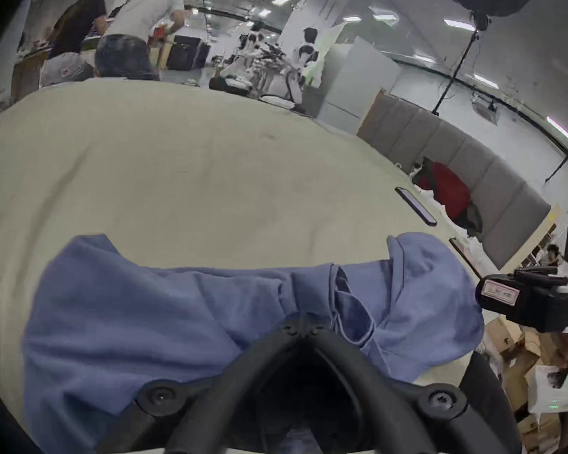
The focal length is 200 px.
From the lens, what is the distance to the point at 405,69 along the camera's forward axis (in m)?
5.15

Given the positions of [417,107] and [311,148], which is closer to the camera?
[311,148]

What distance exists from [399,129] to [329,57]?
3.03 meters

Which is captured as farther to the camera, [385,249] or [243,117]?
[243,117]

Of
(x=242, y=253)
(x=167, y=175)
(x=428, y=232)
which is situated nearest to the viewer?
(x=242, y=253)

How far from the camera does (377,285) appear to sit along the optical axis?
0.16 m

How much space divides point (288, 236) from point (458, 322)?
0.19m

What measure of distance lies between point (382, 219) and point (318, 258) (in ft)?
0.67

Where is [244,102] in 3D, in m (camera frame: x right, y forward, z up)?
(-0.171, 0.716, 0.504)

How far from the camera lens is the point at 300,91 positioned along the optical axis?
99.54 inches

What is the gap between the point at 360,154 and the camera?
0.72m

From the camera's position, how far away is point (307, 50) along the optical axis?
6.565ft

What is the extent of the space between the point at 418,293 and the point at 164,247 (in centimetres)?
21.4

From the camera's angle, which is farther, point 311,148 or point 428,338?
point 311,148

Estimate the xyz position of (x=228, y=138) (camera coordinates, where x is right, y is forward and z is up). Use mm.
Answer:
(-104, 346, 164)

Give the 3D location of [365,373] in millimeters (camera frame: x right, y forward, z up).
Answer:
(30, 60, -57)

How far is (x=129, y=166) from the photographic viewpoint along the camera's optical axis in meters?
0.19

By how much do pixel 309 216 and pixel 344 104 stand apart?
3261mm

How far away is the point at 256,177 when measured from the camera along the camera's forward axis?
0.886ft

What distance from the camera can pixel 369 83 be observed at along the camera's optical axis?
2471 millimetres

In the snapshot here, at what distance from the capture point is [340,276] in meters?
0.15

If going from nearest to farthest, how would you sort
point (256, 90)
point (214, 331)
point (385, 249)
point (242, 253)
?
point (214, 331)
point (242, 253)
point (385, 249)
point (256, 90)

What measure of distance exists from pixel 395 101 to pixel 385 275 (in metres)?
1.16
